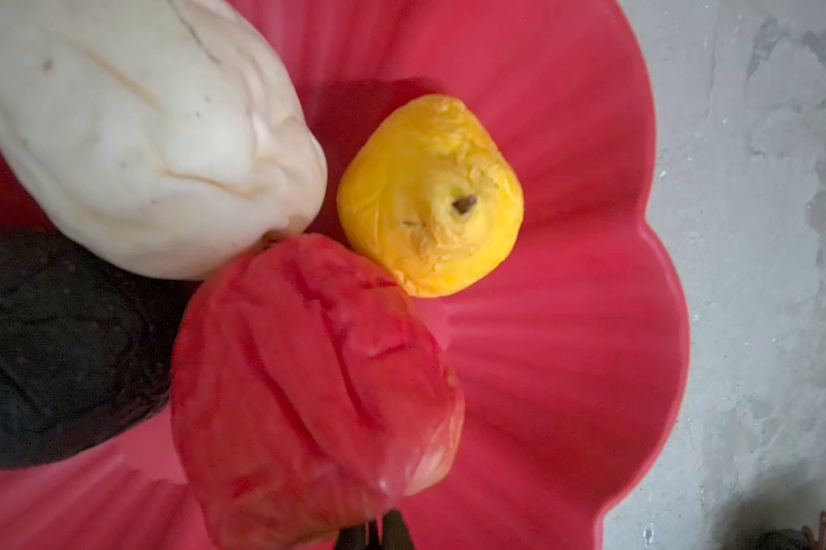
<question>Which side of the image would the pale pear at (129, 123) move toward on its way to the red apple at (313, 389), the left or the right?</question>
<answer>right</answer>
<question>How should the small yellow fruit at (430, 193) be displaced, using the camera's left/right, up/down and forward/back directions, so that it sits where the red apple at (313, 389) is? Answer in millimeters. No need to be exact.</question>
<answer>left by 27 / down by 43 / back by 15</answer>
<question>To avoid the pale pear at (129, 123), does the gripper need to move down or up in the image?</question>
<answer>down</answer>
